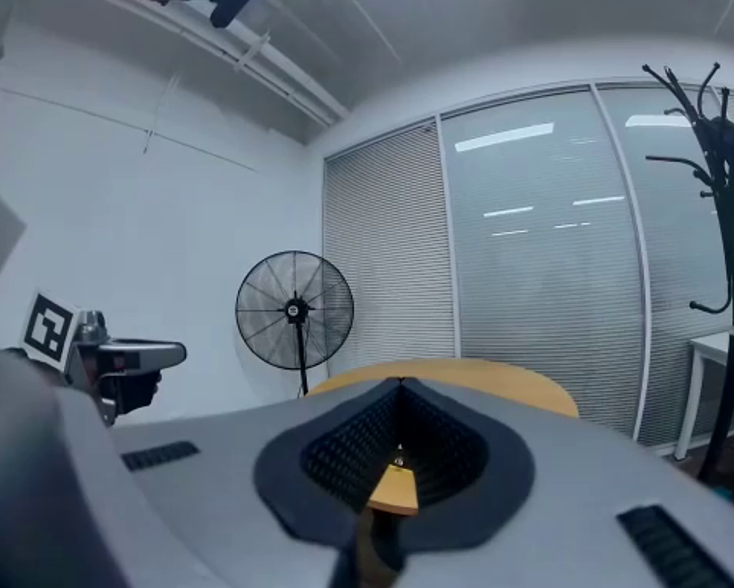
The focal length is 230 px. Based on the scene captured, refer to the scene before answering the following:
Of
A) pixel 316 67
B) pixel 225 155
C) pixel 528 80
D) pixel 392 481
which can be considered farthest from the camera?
pixel 316 67

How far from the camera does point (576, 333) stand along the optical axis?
2.998 feet

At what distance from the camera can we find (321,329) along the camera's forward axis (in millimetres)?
1597

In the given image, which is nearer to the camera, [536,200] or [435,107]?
[536,200]

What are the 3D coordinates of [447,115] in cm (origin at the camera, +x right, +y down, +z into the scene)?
(51.7, -122.0, 123.2)

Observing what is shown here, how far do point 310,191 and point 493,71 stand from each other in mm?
1771

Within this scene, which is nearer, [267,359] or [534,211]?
[534,211]

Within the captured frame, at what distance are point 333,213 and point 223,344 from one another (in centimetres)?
128.5

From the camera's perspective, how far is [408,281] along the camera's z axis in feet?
4.846

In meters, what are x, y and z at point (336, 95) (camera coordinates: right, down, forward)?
(-0.370, -1.895, 1.785)

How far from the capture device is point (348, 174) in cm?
173.7

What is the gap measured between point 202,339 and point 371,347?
1.163m

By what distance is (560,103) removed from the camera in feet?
2.637

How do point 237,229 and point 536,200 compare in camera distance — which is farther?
point 237,229

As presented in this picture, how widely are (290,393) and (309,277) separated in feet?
3.364

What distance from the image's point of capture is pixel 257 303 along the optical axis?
1.459 metres

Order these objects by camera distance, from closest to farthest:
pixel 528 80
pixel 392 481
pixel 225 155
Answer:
pixel 392 481 → pixel 528 80 → pixel 225 155

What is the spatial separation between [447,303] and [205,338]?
1601 mm

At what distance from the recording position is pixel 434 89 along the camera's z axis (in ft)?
4.152

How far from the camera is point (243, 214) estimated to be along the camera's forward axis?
162.5cm

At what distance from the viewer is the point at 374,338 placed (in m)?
1.646

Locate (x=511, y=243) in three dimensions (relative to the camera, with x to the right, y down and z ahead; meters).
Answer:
(0.794, -0.269, 1.088)

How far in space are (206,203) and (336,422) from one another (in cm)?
187.3
